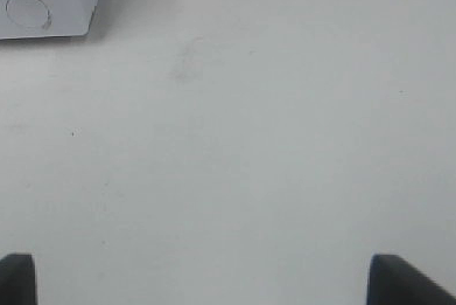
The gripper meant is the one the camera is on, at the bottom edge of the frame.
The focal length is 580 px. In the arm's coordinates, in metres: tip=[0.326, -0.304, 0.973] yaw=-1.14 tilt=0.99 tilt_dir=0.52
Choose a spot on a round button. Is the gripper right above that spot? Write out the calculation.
Round button: at (28, 12)
Where the gripper would land: below the image
Gap right in the image ≈ -0.168 m
Gap up in the image ≈ 0.338 m
Image right, in the arm's axes = (cos(yaw), sin(yaw)) = (cos(-1.14), sin(-1.14)) = (0.418, -0.909)
Image up, in the arm's axes = (-sin(yaw), cos(yaw)) = (0.909, 0.418)
Move = gap right * image right + gap up * image up = -0.168 * (0.418, -0.909) + 0.338 * (0.909, 0.418) = (0.237, 0.294) m
Target = tip + move = (0.326, -0.304) + (0.237, 0.294) = (0.563, -0.010) m
Length of the move = sqrt(0.237^2 + 0.294^2) = 0.378 m
Lined up (within 0.02 m)? 0.378 >= 0.02, so no
